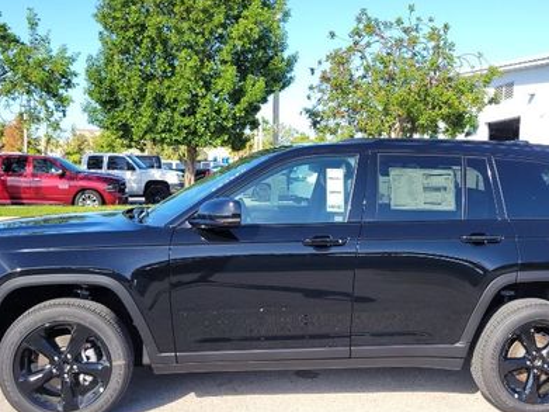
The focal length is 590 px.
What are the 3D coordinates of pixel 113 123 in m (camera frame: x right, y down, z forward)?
(-5.09, -2.60, 19.09)

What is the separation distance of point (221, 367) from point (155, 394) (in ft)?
2.41

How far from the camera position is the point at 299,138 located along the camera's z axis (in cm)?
4122

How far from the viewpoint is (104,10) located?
61.8 ft

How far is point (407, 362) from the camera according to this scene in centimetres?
384

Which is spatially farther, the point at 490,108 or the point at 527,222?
the point at 490,108

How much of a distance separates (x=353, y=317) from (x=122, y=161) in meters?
18.9

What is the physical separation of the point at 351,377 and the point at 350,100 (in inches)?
546

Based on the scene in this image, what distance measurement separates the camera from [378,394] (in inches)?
164

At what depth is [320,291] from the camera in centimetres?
368

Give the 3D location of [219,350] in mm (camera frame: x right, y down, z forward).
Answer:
(-344, 910, 3682)

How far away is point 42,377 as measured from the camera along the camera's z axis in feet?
11.9

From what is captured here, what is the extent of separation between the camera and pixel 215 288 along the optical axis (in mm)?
3622

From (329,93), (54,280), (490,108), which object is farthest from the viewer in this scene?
(490,108)

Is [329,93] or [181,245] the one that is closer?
[181,245]

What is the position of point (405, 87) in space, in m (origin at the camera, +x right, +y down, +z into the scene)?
(3.67, -3.29, 16.78)

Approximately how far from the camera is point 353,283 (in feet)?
12.1

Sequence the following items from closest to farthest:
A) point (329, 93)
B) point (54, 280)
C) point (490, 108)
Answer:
point (54, 280), point (329, 93), point (490, 108)

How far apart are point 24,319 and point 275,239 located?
1604 mm

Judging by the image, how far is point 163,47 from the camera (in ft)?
59.6

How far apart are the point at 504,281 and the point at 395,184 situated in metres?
0.95

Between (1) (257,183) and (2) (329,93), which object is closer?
(1) (257,183)

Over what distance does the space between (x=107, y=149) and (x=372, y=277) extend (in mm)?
59249
